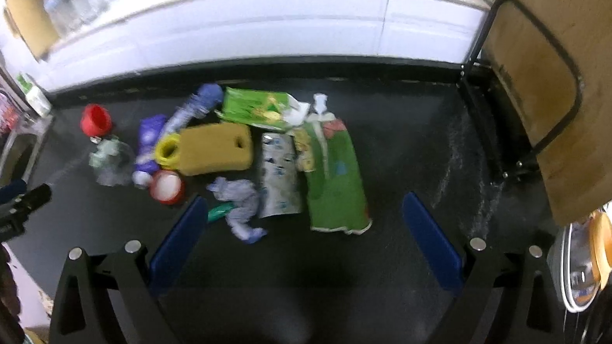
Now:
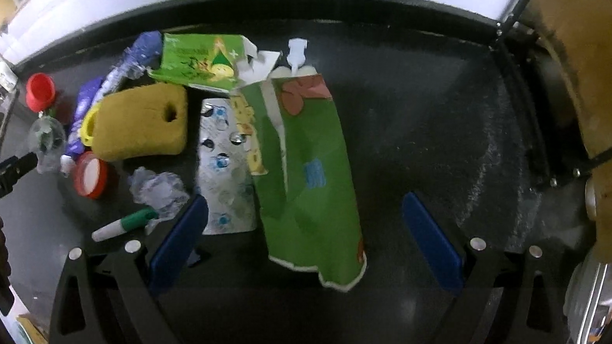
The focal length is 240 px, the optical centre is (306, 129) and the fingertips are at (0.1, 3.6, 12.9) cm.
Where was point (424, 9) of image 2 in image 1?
[405, 65]
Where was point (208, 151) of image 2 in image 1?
[271, 164]
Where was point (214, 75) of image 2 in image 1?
[267, 118]
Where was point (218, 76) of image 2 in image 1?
[270, 119]
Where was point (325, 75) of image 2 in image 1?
[340, 117]
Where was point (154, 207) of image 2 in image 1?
[235, 200]
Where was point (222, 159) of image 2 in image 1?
[281, 169]
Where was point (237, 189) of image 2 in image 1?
[290, 187]
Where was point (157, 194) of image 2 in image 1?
[239, 192]
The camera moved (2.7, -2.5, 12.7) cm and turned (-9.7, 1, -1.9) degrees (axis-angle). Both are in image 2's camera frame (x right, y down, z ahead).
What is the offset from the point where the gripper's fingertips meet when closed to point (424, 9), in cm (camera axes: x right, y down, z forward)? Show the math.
In image 1: (405, 65)
Lens distortion: too large to triangulate
Estimated depth: about 24.1 cm
Right of the camera: about 14.4 cm
Down from the camera: about -14.7 cm
Offset = (right, down, depth) - fingertips = (14.4, -14.7, 24.1) - (0.1, 3.6, 12.9) = (14.3, -18.3, 11.2) cm
Between the fingers? no
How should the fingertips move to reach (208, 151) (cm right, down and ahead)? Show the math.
In image 1: (271, 164)
Lens distortion: too large to triangulate
Estimated depth: about 17.8 cm
Right of the camera: about -7.8 cm
Down from the camera: about 1.7 cm
Offset = (right, down, depth) - fingertips = (-7.8, 1.7, 17.8) - (0.1, 3.6, 12.9) = (-7.9, -1.9, 4.9) cm
Between the fingers? no
